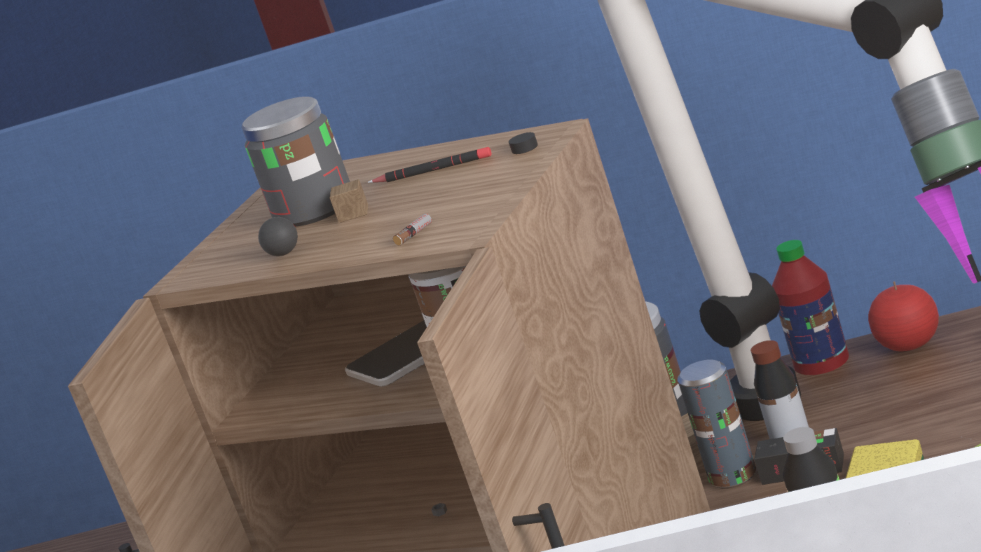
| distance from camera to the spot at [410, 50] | 8.7 feet |
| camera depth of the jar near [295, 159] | 6.3 feet |
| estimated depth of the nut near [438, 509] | 6.5 feet |
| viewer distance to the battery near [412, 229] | 6.0 feet |
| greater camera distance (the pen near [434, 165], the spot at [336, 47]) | the spot at [336, 47] |
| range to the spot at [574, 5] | 8.6 feet |
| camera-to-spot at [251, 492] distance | 6.5 feet |
